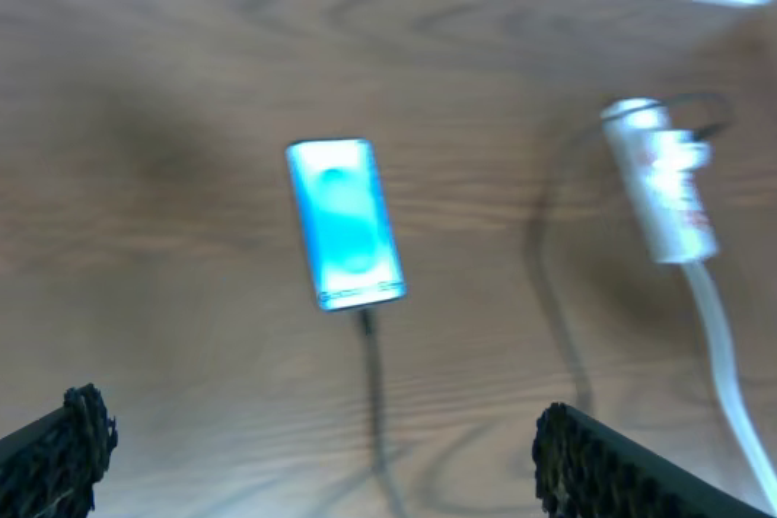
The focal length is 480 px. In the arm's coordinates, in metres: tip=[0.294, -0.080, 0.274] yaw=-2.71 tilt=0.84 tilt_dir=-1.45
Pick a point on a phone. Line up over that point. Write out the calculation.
Phone: at (353, 257)
Spot straight below the gripper: (196, 424)
Error right in the picture ≈ 0.120 m
Error up in the picture ≈ 0.141 m
Picture right, in the arm's axes = (cos(yaw), sin(yaw)) = (cos(-2.71), sin(-2.71)) = (-0.908, -0.418)
Picture up, in the arm's axes = (-sin(yaw), cos(yaw)) = (0.418, -0.908)
Move = error right × picture right + error up × picture up = 0.120 × (-0.908, -0.418) + 0.141 × (0.418, -0.908) = (-0.050, -0.178) m
Target = tip + move = (0.294, -0.080) + (-0.050, -0.178) = (0.244, -0.258) m
Distance to move = √((-0.050)² + (-0.178)²) = 0.185 m
Already lined up (within 0.02 m)? 0.185 ≥ 0.02, so no
